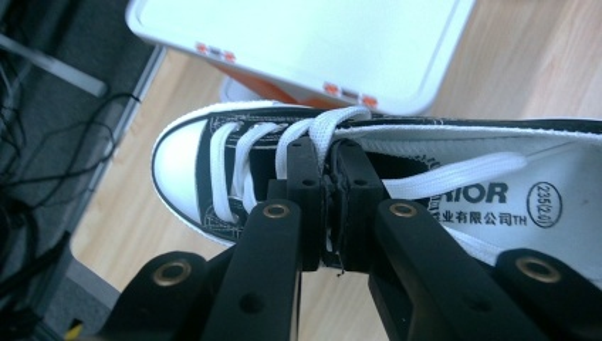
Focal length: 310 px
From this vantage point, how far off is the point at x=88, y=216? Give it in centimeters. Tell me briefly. The point at x=88, y=216 sits 45.7 cm from the camera.
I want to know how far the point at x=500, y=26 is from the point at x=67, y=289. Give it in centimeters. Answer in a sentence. Measured point to point, the point at x=500, y=26 and the point at x=67, y=289 are 166.4 cm apart.
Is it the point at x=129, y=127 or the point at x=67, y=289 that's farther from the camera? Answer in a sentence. Checking the point at x=129, y=127 against the point at x=67, y=289, the farther from the camera turns out to be the point at x=67, y=289.
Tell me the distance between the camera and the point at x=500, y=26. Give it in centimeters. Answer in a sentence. Looking through the camera, the point at x=500, y=26 is about 34.9 cm away.
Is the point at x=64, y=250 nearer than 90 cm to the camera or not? No
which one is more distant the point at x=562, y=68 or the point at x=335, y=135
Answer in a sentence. Of the point at x=562, y=68 and the point at x=335, y=135, the one sitting further away is the point at x=562, y=68.
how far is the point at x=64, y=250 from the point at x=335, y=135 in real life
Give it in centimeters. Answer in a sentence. Measured in 3D, the distance from the point at x=335, y=135 to the point at x=64, y=250 is 157.6 cm.
